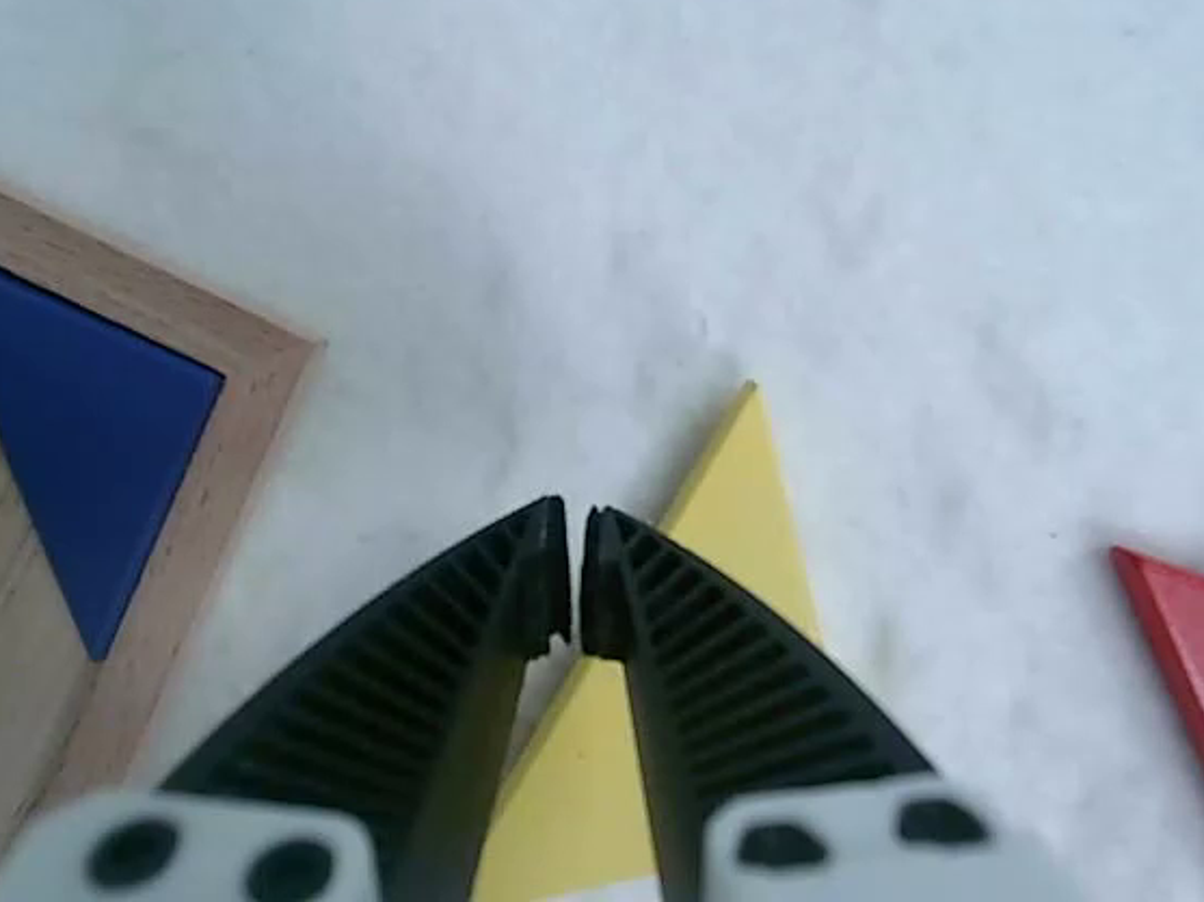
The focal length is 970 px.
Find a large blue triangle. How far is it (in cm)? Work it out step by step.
Location: (96, 409)
Endpoints: (5, 455), (210, 370)
Size in pixels = sqrt((210 - 5)**2 + (455 - 370)**2) = 222 px
Actual size ~ 3.5 cm
Depth = focal length * actual size / size in pixels = 970 * 3.5 / 222 = 15.3 cm
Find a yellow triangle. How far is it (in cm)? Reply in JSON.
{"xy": [567, 831], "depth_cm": 14.9}
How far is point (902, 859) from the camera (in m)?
0.072
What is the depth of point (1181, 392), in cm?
14.4
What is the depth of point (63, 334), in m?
0.148
